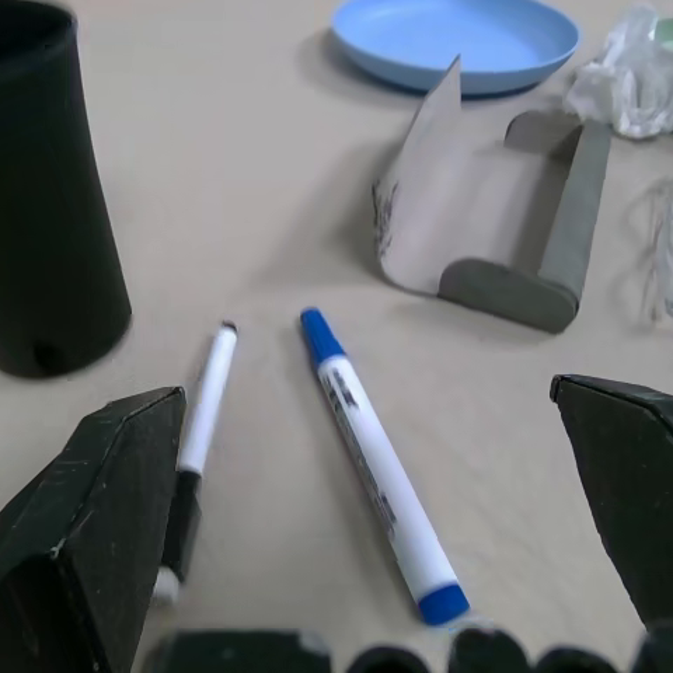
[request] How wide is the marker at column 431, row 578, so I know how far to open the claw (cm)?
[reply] 1 cm
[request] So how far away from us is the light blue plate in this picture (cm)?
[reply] 39 cm
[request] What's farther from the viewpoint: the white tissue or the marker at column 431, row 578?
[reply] the white tissue
